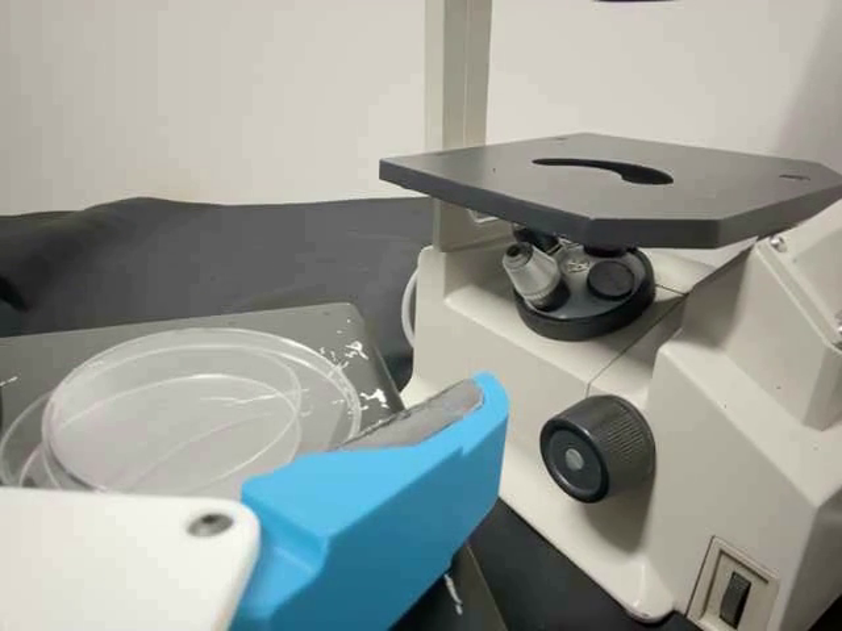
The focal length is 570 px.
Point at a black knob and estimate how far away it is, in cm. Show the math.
Pixel: (597, 446)
Opposite edges: (550, 472), (647, 424)
Span in pixels = sqrt((647 - 550)^2 + (472 - 424)^2) = 108 px
True span ≈ 4.9 cm
Distance from the camera = focal length * true span / span in pixels = 570 * 4.9 / 108 = 25.9 cm
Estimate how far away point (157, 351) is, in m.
0.215
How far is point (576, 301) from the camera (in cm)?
30.4
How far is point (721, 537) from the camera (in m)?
0.238
